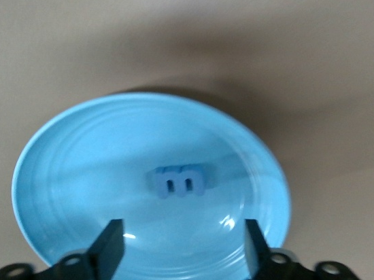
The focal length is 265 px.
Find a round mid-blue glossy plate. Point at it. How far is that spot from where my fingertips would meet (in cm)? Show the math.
Where the fingertips would meet: pixel (184, 229), depth ≈ 16.4 cm
Round mid-blue glossy plate: pixel (76, 168), depth ≈ 19.1 cm
Ahead = object depth - fingertip depth = 19.1 - 16.4 = 2.7 cm
Right of the fingertips ≈ -8.0 cm
Down from the fingertips ≈ -3.4 cm
Total distance = √(ahead² + right² + down²) = √(2.7² + (-8.0)² + (-3.4)²) = 9.1 cm
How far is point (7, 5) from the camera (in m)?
0.15
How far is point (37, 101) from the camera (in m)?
0.18
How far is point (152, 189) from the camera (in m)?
0.20
